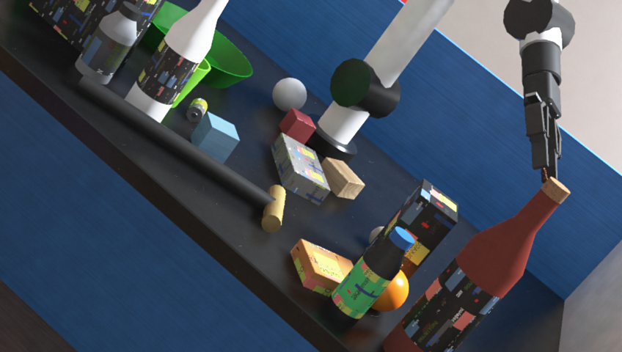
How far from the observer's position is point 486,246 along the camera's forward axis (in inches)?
40.58

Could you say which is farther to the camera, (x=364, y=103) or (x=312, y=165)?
(x=364, y=103)

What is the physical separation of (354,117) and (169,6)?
1.352 feet

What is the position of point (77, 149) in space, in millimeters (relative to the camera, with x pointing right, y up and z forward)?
(-584, 65, 2144)

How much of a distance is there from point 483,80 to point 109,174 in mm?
939

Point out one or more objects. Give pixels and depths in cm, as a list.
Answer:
- bottle [109, 44]: 120.0 cm
- cube [297, 126]: 154.6 cm

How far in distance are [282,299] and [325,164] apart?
0.46 m

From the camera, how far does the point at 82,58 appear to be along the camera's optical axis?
1217 millimetres

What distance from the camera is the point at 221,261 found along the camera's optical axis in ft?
3.53

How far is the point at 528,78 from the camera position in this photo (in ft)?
4.69

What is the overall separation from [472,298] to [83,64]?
62.7 cm

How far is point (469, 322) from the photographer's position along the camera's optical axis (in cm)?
105.2

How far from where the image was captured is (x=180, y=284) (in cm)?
210.9

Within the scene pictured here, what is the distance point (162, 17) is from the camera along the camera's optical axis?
1.62 metres

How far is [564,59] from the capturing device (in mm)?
5287

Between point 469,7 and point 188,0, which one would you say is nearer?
point 188,0

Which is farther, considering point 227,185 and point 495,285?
point 227,185

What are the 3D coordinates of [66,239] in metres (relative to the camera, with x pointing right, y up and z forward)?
(-0.625, -0.162, 2.194)
